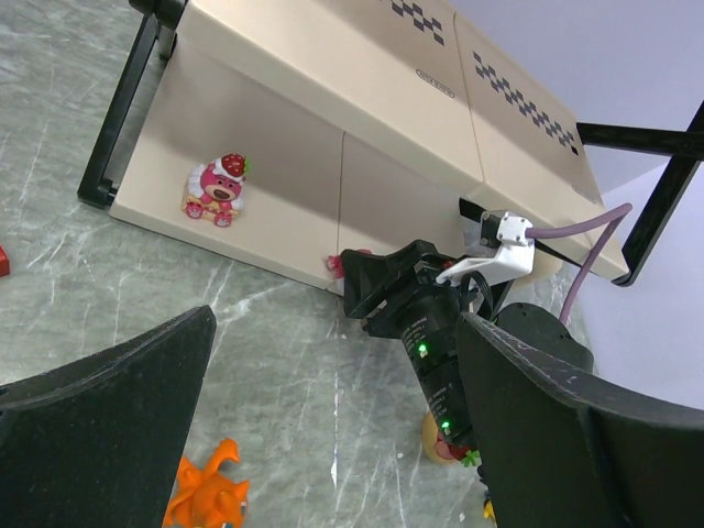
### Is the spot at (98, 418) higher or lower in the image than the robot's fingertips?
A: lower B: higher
A

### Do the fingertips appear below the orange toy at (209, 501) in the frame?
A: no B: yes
A

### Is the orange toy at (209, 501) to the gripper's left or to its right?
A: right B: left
B

